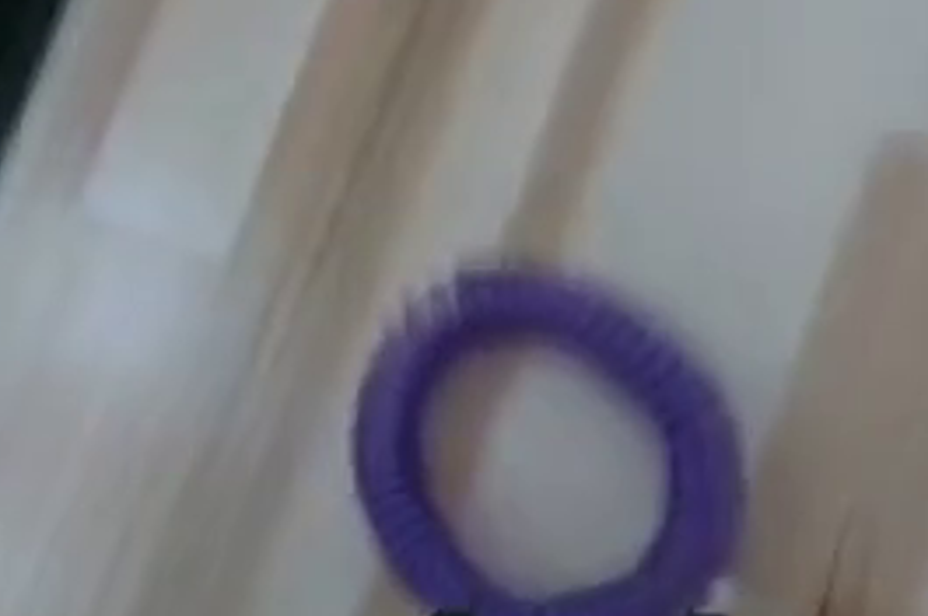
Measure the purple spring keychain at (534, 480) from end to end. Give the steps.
True size: about 4.4 cm
Endpoints: (437, 603), (656, 329)
Size in the image = sqrt((656 - 437)^2 + (603 - 329)^2) = 351 px
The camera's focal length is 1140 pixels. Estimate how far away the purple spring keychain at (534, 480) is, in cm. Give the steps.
Distance from the camera = focal length * true size / size in the image = 1140 * 4.4 / 351 = 14.3 cm
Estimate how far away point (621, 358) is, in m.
0.142
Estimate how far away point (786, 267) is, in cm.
13.9
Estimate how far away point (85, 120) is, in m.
0.190
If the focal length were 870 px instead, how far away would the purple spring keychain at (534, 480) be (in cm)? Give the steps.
Distance from the camera = focal length * true size / size in the image = 870 * 4.4 / 351 = 10.9 cm
